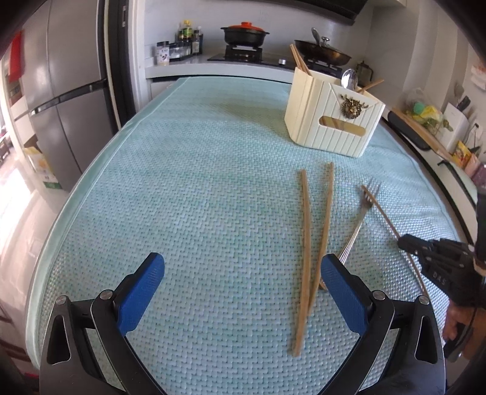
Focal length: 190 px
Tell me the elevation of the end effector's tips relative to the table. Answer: 3.9 cm
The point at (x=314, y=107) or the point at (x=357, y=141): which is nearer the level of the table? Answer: The point at (x=357, y=141)
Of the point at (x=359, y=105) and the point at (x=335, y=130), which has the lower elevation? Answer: The point at (x=335, y=130)
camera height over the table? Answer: 16.0 cm
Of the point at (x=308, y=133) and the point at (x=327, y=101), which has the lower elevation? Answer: The point at (x=308, y=133)
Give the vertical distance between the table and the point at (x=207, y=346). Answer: 0.0 cm
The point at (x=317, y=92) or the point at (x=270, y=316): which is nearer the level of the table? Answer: The point at (x=270, y=316)
